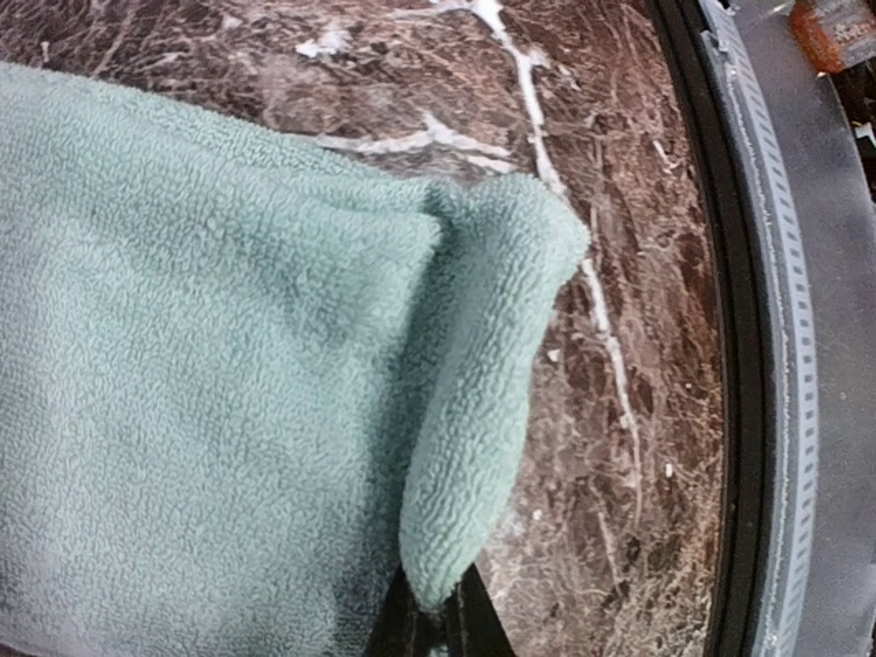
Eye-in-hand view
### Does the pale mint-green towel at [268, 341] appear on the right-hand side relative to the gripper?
no

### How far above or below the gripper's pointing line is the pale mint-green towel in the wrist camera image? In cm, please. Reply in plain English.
Moving 5 centimeters up aligns it.

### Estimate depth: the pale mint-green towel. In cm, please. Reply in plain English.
Its depth is about 9 centimeters.

